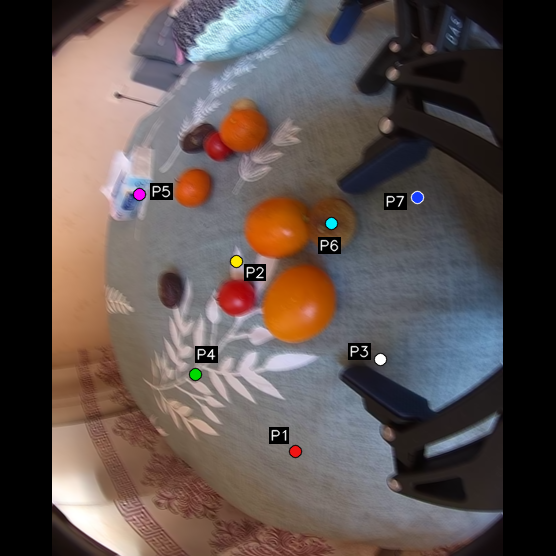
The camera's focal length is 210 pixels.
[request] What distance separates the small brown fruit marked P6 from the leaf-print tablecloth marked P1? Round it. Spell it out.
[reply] Seventeen centimetres
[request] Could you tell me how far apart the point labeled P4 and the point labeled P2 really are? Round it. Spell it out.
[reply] Fourteen centimetres
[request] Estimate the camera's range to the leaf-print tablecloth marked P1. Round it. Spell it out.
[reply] Thirteen centimetres
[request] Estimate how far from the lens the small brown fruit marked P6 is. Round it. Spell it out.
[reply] Ten centimetres
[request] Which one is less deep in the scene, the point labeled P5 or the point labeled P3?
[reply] The point labeled P3
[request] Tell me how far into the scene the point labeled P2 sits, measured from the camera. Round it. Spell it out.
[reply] Seventeen centimetres
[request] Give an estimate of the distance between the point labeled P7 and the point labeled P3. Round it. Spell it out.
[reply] Nine centimetres
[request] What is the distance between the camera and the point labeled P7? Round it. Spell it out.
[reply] Nine centimetres
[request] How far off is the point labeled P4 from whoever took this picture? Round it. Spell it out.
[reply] Twenty-one centimetres
